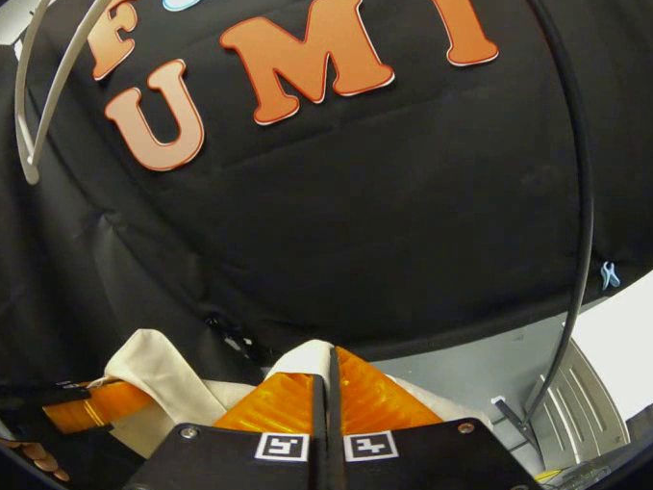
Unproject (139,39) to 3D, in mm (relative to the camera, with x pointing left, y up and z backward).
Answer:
(549, 650, -570)

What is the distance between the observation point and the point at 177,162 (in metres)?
0.802

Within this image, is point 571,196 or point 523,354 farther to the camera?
point 523,354

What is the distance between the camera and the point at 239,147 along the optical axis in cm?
76.8

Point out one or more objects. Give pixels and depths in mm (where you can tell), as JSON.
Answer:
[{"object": "white hanger", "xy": [83, 25]}, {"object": "black rack pole", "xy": [587, 175]}, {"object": "garment", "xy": [164, 373]}, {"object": "pale floor", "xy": [473, 381], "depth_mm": 979}]

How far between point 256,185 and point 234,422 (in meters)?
0.804

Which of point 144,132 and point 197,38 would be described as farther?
point 144,132

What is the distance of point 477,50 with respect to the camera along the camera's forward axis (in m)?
0.586

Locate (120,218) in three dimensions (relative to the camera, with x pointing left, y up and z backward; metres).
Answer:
(0.736, 0.087, -0.920)

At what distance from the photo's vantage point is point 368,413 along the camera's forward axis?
0.093 m

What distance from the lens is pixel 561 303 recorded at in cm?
104.1

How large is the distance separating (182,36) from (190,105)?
238 mm

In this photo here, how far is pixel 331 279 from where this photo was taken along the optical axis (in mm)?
1009

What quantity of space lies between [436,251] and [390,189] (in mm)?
282

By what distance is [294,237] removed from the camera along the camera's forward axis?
92.1 centimetres

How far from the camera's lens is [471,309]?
1.072 metres

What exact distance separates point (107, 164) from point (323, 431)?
1.137 meters

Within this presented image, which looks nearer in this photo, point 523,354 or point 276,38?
point 276,38
